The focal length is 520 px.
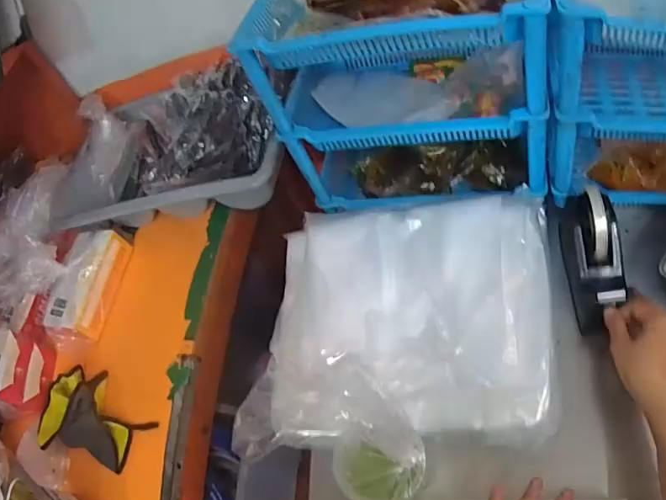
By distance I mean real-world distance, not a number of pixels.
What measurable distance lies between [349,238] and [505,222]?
0.190 m

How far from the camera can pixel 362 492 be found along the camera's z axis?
1.489ft

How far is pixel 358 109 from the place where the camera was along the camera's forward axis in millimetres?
654

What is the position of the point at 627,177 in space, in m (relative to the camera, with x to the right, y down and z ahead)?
(0.390, -0.115, 0.621)

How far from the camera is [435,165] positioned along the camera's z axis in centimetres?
71.2

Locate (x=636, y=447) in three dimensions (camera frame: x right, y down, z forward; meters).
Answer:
(0.362, 0.232, 0.512)

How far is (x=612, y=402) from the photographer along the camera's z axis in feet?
1.770

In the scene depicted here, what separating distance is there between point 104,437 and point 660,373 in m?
0.737

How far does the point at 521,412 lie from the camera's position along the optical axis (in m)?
0.483

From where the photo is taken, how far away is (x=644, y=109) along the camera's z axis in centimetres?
53.9

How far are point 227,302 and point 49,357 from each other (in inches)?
15.43

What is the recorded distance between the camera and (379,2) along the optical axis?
18.67 inches

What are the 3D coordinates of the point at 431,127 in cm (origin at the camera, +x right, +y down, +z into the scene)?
(10.3, -13.9, 56.2)

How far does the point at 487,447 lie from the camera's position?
49.4 centimetres

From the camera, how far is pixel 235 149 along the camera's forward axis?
779 millimetres

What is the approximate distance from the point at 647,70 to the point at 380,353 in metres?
0.494
